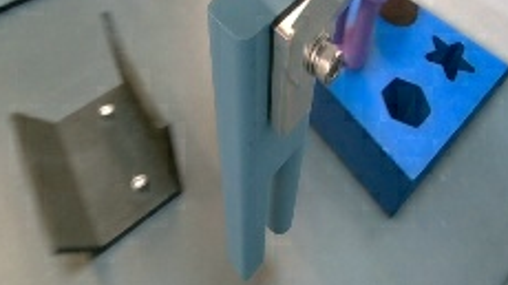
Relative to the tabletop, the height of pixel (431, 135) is 50 mm.
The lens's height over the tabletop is 278 mm.
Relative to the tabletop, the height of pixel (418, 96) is 44 mm.
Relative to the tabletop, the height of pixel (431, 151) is 51 mm.
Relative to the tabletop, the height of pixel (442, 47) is 49 mm.
